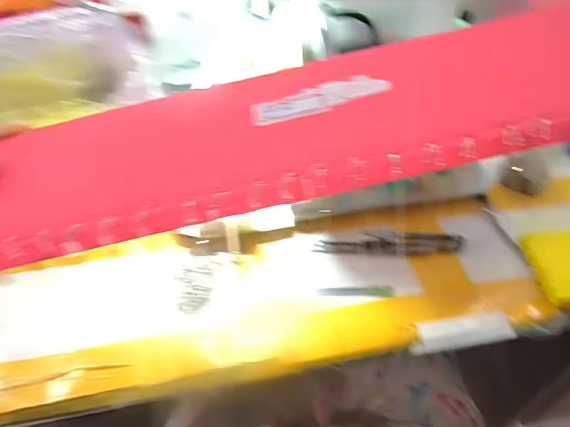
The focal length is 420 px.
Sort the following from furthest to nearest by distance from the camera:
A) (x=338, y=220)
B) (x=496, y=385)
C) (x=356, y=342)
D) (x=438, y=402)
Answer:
(x=496, y=385) > (x=438, y=402) > (x=338, y=220) > (x=356, y=342)

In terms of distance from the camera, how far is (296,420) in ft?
1.779

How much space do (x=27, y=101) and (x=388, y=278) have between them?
48.0 centimetres

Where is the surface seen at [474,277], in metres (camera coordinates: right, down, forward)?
(0.183, 0.061, 0.391)

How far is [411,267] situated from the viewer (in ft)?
1.324

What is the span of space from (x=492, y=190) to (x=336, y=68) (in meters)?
0.345

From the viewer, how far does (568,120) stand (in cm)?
15.7

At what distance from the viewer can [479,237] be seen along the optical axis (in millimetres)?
417

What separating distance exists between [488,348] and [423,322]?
49.4 cm

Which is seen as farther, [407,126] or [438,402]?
[438,402]

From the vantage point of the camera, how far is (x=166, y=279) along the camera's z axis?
0.409 m

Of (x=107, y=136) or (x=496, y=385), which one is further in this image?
(x=496, y=385)

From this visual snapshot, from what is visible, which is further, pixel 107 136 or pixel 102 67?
pixel 102 67

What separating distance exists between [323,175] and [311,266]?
260mm

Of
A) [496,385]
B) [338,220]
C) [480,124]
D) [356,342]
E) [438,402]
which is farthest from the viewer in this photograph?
[496,385]

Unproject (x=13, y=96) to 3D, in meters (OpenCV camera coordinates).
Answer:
(-0.319, -0.140, 0.536)

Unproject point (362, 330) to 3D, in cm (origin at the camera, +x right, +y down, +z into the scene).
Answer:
(6.9, 10.2, 36.3)

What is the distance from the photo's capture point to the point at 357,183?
16.0 cm

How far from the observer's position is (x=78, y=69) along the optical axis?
55.2 centimetres

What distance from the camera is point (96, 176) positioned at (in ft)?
0.636

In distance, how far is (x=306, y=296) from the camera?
0.393 m

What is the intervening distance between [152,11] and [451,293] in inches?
16.22
